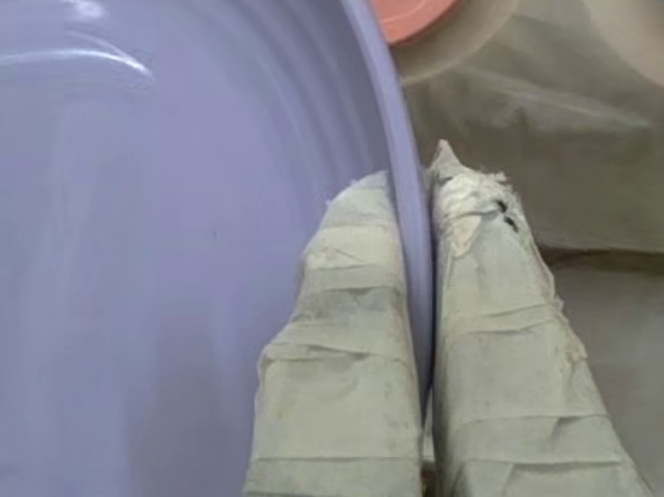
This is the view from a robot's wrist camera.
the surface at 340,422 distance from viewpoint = 91 mm
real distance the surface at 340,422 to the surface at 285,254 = 67 mm
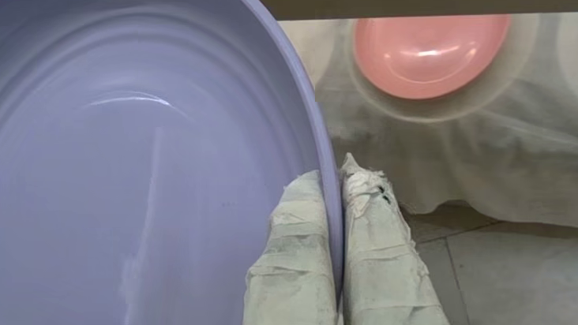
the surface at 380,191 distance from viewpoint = 121 mm
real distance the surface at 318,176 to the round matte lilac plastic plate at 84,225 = 99 mm
